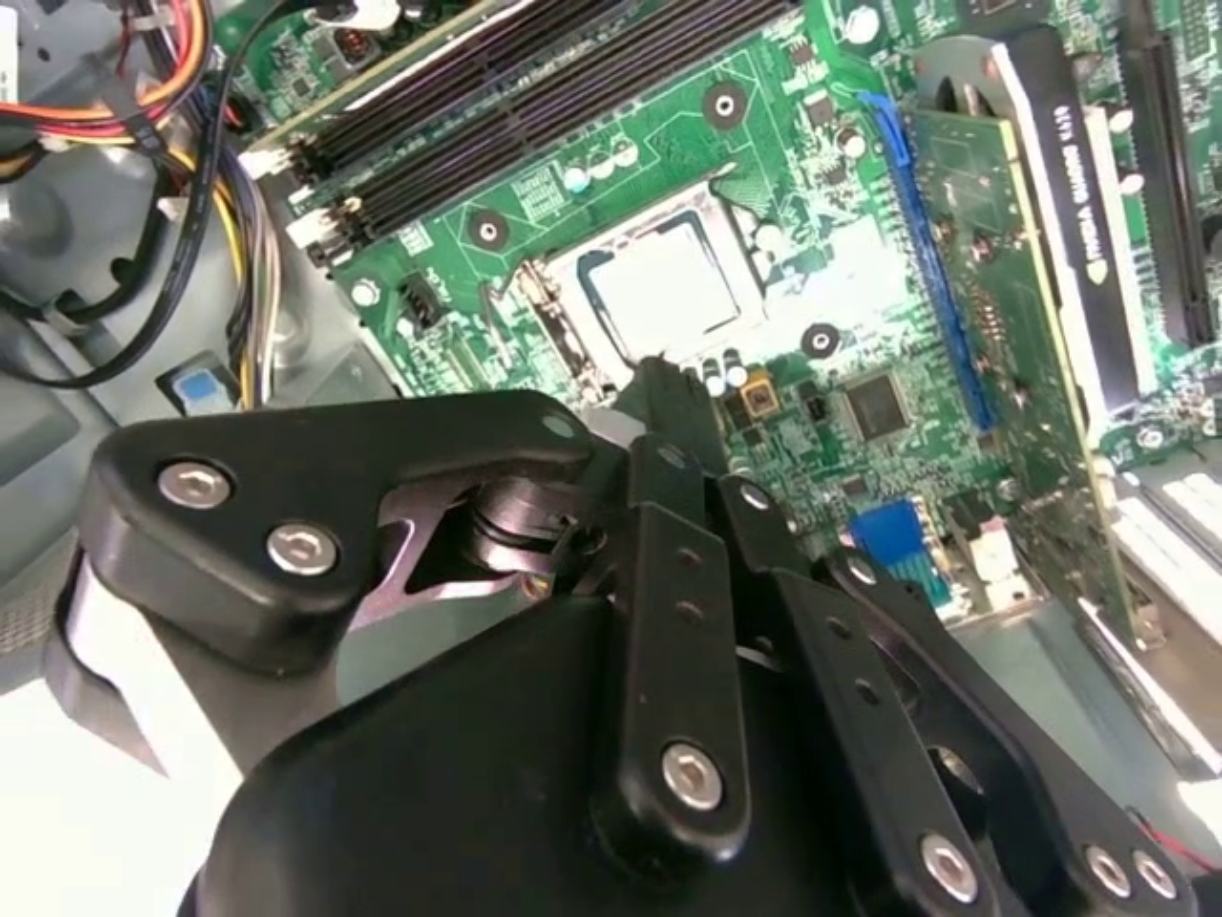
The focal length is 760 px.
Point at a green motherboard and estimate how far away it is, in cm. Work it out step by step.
Location: (722, 211)
Edges: (361, 318), (1165, 318)
Span in the image = 1165 - 361 = 804 px
True span ≈ 24.6 cm
Depth = focal length * true span / span in the image = 760 * 24.6 / 804 = 23.3 cm
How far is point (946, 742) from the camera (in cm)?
9.9
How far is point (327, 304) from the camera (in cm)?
24.6
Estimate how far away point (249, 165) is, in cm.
19.8
